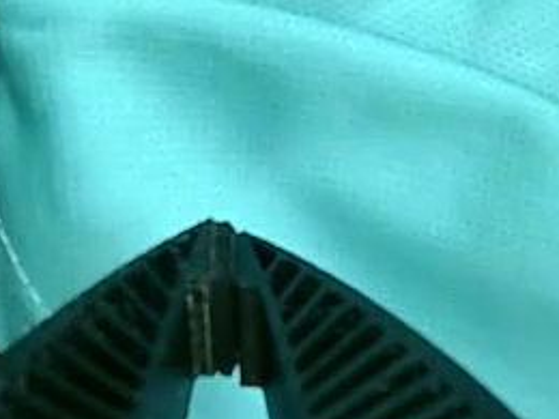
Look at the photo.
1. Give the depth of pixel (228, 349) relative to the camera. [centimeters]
11.7 cm
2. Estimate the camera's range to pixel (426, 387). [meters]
0.099 m
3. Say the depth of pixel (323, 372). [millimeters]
102 mm
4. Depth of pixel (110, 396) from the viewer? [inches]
3.8 in
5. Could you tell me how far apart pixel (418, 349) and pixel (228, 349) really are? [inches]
1.0 in
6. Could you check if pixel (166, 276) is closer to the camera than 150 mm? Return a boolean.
True
